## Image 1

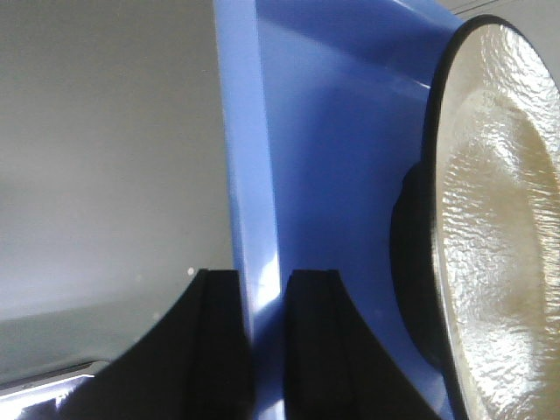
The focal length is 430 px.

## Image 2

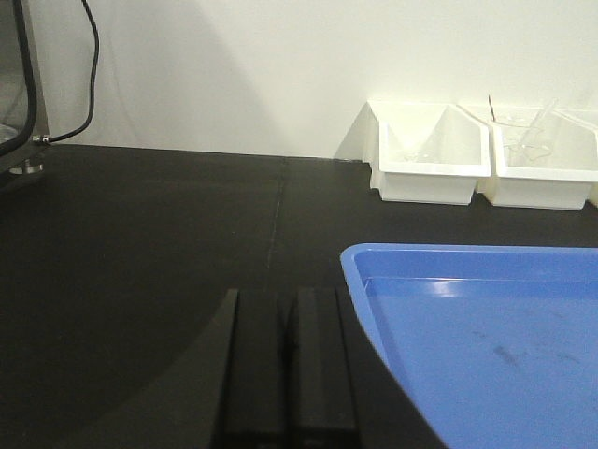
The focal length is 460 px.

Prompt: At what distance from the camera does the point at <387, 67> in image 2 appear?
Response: Around 80.2 cm.

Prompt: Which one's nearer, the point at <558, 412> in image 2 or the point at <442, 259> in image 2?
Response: The point at <558, 412> in image 2.

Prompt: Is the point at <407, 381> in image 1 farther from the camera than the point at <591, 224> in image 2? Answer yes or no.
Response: No.

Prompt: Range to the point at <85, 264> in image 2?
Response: Around 49.0 cm.

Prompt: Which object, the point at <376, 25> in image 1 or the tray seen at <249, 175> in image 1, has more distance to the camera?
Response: The point at <376, 25> in image 1.

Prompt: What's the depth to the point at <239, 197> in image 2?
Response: Around 68.1 cm.

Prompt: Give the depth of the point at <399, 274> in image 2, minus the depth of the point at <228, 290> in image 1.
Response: 38.2 cm.

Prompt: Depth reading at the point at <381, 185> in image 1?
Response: Around 23.9 cm.

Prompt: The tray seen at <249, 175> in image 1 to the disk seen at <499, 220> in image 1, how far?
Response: Around 18.0 cm.

